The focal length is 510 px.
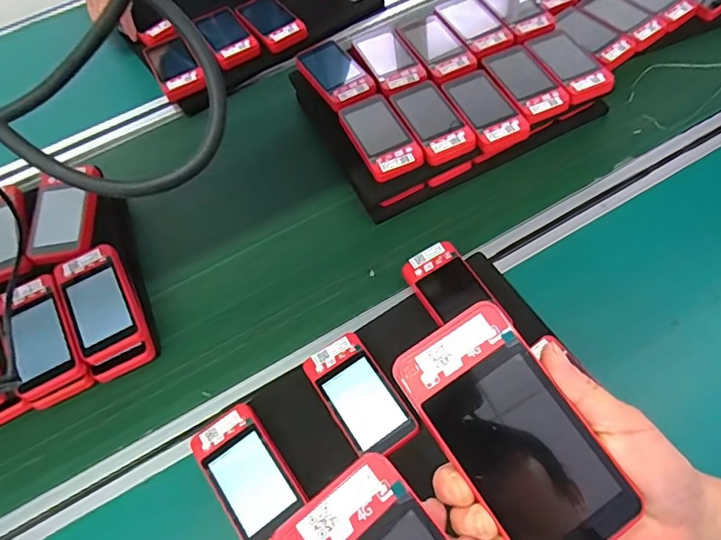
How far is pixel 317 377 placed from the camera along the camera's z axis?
1.637 ft

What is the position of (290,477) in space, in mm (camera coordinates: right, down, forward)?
(-63, 189, 469)

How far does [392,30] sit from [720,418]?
3.567ft

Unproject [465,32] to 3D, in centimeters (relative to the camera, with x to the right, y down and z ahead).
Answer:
(13.8, -31.2, 66.0)

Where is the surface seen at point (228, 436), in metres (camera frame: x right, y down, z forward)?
(-0.122, 0.156, 0.486)

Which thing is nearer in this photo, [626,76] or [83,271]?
[83,271]

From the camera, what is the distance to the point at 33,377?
51.0cm

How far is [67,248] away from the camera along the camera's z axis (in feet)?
1.898

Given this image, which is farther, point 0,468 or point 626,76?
point 626,76

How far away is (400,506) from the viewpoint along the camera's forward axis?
230 millimetres

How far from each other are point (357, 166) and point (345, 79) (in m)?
0.124

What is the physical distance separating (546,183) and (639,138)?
125 mm

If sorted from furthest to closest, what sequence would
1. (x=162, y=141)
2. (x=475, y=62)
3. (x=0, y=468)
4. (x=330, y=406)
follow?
(x=162, y=141), (x=475, y=62), (x=0, y=468), (x=330, y=406)

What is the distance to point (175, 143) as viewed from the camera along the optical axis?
71.8 centimetres

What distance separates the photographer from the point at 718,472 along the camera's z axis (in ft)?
3.672

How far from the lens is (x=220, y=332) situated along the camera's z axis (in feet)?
2.008

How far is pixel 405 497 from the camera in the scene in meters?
0.232

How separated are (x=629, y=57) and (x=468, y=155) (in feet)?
0.915

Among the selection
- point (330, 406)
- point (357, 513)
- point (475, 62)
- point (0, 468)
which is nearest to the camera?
point (357, 513)

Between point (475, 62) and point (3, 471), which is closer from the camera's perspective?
point (3, 471)

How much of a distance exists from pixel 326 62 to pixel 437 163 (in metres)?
0.213

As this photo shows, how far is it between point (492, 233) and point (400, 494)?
1.524ft

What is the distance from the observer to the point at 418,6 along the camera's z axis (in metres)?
0.745
